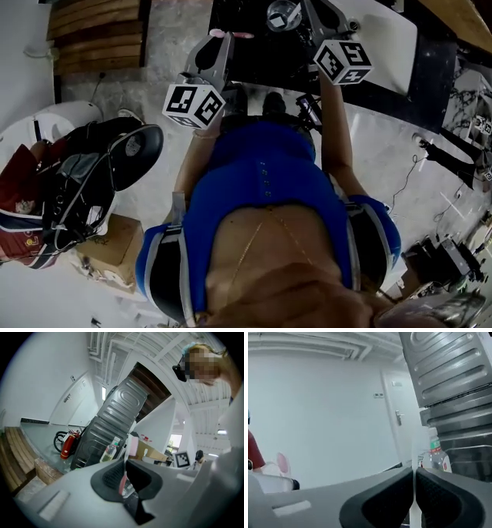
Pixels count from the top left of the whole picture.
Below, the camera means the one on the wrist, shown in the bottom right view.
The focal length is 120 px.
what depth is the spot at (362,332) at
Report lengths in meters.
About 1.478 meters from the camera.
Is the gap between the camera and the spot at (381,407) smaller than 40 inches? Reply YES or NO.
NO.
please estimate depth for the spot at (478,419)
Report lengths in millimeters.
Looks like 371 millimeters.
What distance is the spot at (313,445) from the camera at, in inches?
The spot at (313,445) sits about 69.0 inches away.
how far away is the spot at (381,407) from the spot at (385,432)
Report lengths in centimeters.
Roughly 50.2 centimeters.
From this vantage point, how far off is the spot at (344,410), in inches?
I'd say 78.4 inches.
